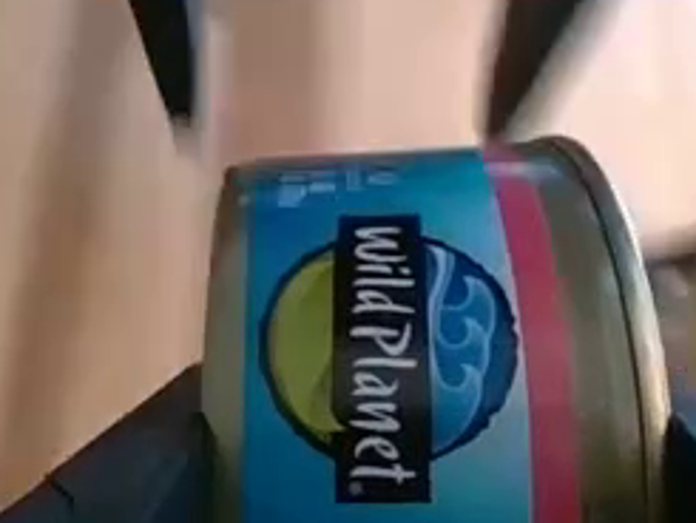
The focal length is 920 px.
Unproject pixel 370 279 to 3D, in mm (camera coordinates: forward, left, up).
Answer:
(88, -2, -2)

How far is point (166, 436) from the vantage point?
0.084m

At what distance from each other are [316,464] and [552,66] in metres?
0.102

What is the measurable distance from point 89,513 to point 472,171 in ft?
0.171

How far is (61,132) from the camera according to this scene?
0.234 meters

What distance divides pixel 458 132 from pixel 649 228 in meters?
0.095

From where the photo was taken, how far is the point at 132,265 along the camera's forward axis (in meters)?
0.236

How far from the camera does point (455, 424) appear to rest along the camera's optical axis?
0.083m

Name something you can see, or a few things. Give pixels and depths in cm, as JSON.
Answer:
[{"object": "blue-and-red salmon can", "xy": [438, 476], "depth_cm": 8.2}]

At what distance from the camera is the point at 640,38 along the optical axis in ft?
1.261

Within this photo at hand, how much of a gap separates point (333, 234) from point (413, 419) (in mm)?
20

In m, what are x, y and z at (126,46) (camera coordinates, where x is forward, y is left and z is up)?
(0.251, 0.061, 0.059)

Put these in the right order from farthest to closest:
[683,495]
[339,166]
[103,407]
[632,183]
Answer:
1. [632,183]
2. [103,407]
3. [339,166]
4. [683,495]

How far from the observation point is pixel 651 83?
0.381m

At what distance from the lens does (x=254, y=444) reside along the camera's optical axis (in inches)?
3.33

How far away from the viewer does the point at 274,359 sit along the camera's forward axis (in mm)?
87

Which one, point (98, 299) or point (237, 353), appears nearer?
point (237, 353)

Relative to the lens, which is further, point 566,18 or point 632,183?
point 632,183
